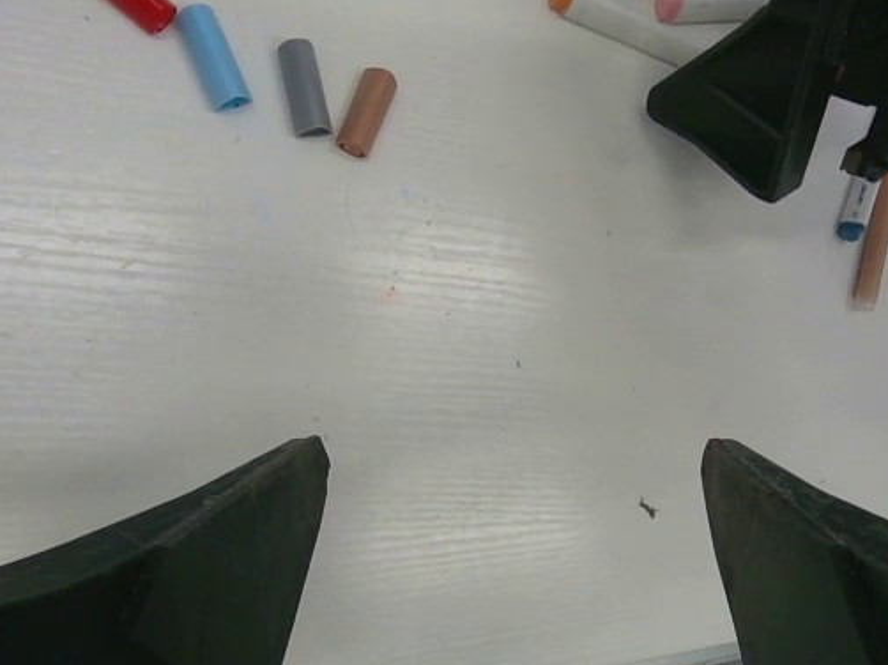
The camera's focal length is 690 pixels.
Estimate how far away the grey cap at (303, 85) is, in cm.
23.2
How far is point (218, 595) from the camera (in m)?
0.10
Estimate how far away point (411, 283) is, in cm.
25.9
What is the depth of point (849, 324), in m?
0.37
